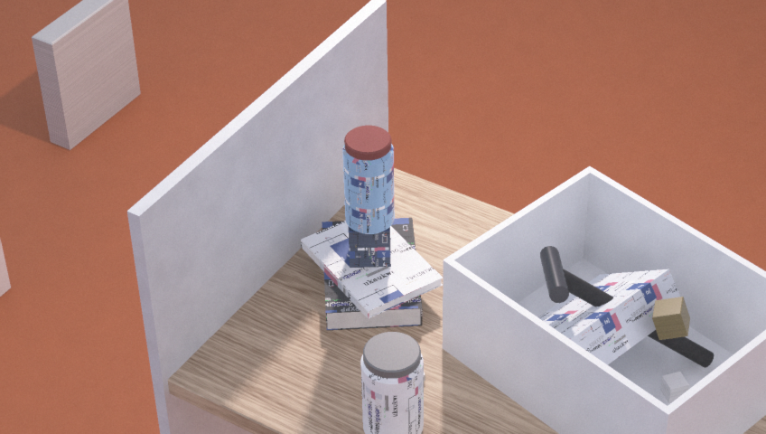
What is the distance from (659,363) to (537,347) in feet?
0.80

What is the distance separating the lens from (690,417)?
2.13m

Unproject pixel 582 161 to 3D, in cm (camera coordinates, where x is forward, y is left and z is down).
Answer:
(406.4, -48.4, -13.5)

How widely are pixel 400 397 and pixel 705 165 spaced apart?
2.03 m

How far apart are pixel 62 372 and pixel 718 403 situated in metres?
1.77

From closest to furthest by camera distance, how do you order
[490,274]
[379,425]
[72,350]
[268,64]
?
[379,425], [490,274], [72,350], [268,64]

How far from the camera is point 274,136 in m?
2.40

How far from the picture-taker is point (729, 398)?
2185mm

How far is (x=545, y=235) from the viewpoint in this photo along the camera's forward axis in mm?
2442

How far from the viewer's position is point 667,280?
232.3cm

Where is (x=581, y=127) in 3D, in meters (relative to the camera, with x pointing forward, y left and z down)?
(4.166, -0.494, -0.222)

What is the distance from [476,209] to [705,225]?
1.36 m

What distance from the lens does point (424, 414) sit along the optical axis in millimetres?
2314

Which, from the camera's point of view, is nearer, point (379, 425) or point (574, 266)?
point (379, 425)

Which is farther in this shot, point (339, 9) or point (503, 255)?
point (339, 9)

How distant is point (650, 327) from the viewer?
2300 mm

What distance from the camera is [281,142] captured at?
2421 mm
